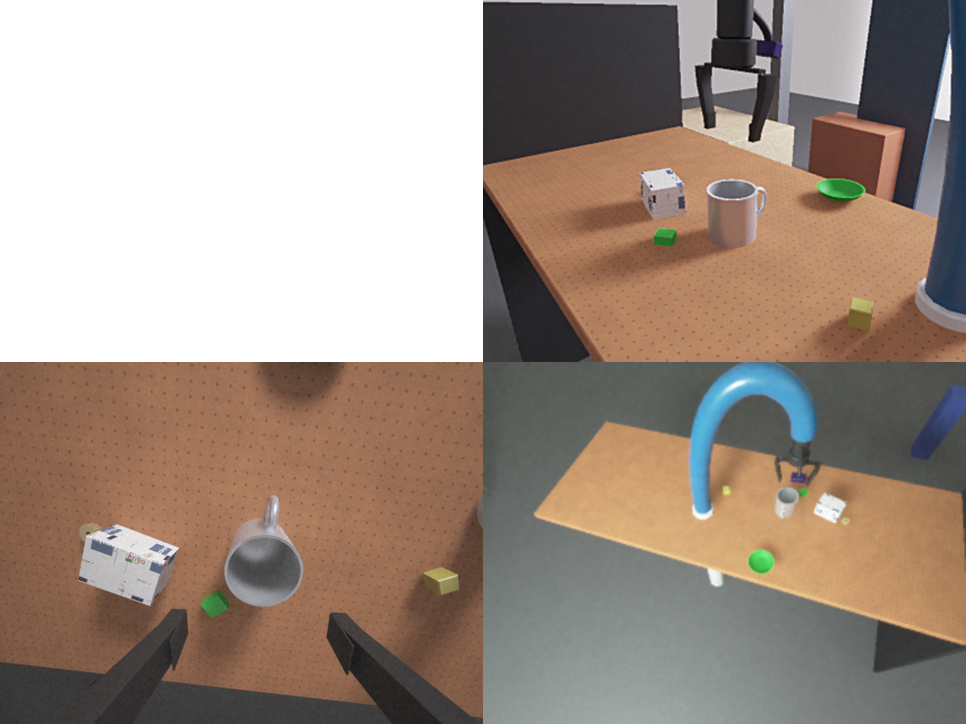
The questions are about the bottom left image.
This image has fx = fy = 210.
If I'm looking through this camera, how far away is the gear at (88, 529)? Reply in plain English.

The gear at (88, 529) sits about 11.5 inches away.

How far off is the mug at (263, 561) from whoever took this picture? Reply in plain English.

12.2 inches from the camera.

Does the box at (127, 563) appear closer to the camera than the block at (215, 604) in this picture?

yep

The spot at (297, 554) is how far from the camera? Reply in plain English.

Its depth is about 8.5 inches.

which one is more distant the spot at (467, 621) or the spot at (103, 448)
Reply in plain English.

The spot at (467, 621) is deeper.

Estimate the distance from the camera to the spot at (240, 448). Reply in plain English.

10.6 inches, roughly.

